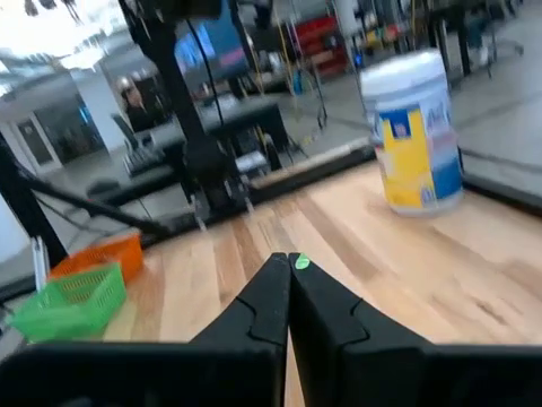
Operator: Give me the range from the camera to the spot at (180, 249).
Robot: 0.7 meters
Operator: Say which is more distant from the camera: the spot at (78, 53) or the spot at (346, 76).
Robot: the spot at (346, 76)
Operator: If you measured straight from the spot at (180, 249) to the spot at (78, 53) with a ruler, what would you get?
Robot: 4.5 meters
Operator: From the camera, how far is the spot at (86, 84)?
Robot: 4.3 meters
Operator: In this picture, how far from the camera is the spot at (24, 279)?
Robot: 0.8 meters
